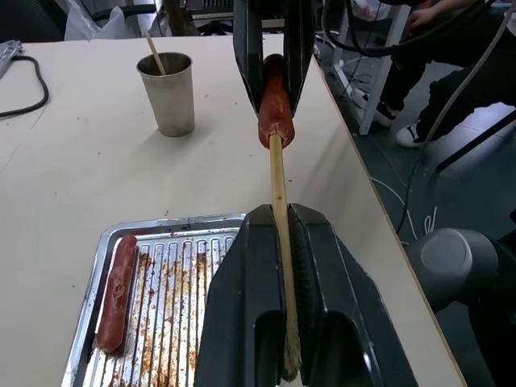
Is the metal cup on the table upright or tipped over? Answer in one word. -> Upright
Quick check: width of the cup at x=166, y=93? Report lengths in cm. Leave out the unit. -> 5.4
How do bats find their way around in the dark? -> Many bats make high-pitched sounds and listen for the echoes.
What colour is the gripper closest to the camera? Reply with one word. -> Black
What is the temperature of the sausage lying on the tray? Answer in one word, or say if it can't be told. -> Unknown
